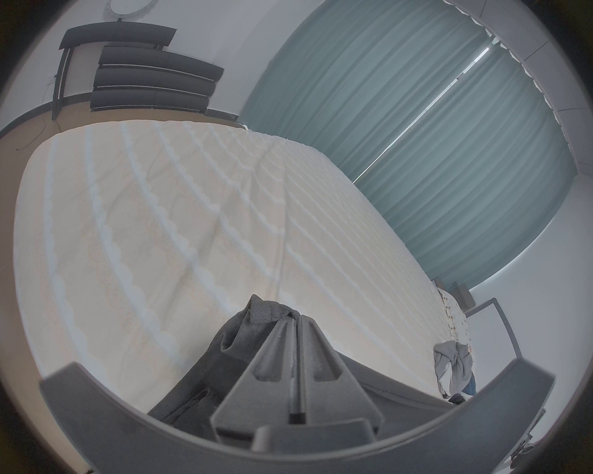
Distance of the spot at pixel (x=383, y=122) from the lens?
1170 millimetres
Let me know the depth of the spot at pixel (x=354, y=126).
1306 millimetres
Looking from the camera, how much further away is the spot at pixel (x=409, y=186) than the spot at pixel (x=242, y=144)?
824 millimetres
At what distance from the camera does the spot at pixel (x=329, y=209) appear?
512 millimetres
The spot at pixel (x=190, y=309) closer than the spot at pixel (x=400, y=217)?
yes
